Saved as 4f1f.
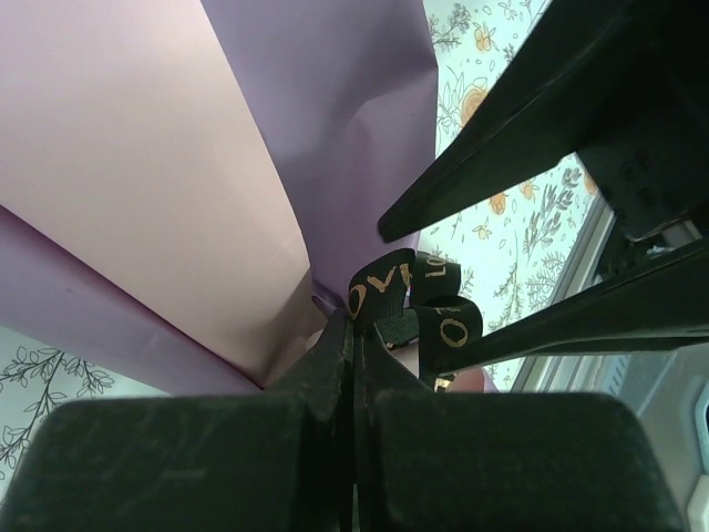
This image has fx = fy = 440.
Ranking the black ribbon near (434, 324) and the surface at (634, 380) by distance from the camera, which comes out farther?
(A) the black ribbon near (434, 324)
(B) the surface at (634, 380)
B
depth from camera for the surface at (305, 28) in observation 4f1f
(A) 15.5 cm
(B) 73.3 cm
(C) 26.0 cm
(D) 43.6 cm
A
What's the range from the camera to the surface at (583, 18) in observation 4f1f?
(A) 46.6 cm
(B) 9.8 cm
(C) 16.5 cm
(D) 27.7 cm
B
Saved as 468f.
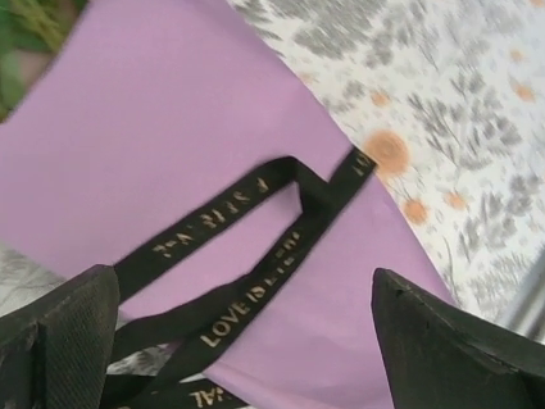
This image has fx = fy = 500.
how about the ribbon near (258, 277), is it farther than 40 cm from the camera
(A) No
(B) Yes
A
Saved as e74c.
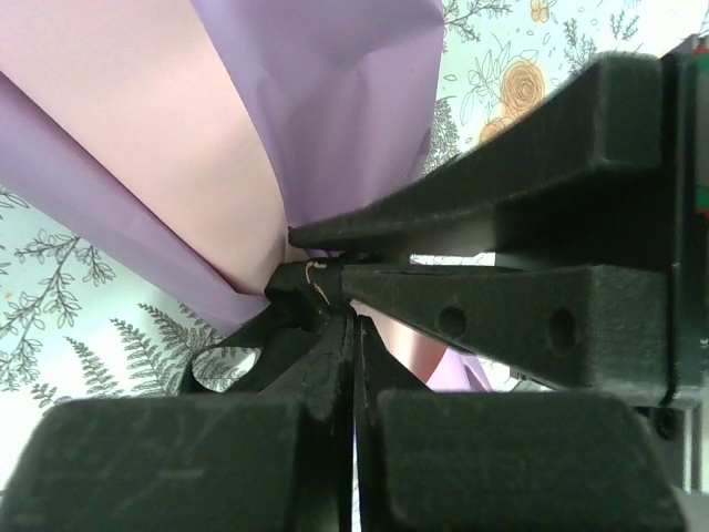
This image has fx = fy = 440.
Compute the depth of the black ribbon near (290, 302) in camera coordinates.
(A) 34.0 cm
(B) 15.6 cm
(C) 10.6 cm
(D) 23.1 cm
B
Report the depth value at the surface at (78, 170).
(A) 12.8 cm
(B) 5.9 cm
A
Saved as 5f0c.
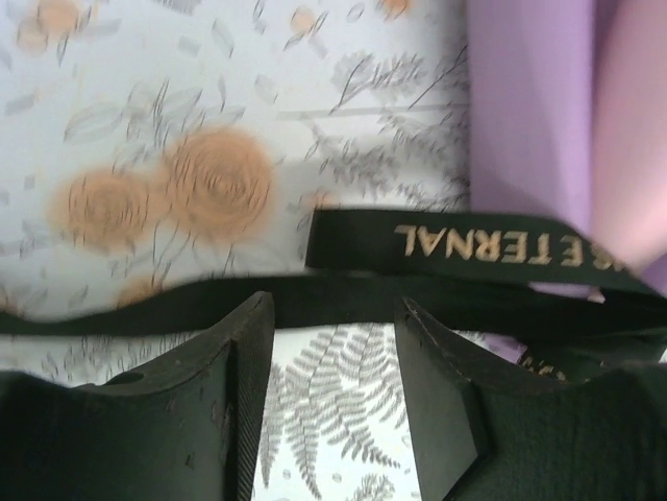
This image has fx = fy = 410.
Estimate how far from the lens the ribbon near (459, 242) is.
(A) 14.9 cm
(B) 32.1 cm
A
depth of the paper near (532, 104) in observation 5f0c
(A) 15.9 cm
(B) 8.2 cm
A
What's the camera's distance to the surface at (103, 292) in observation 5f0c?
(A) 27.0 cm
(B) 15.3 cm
B
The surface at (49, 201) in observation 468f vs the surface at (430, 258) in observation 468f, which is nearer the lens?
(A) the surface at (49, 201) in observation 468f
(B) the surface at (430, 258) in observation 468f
A
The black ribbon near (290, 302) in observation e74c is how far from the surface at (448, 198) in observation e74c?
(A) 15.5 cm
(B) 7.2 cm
B
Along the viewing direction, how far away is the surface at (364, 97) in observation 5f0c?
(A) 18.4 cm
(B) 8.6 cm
A
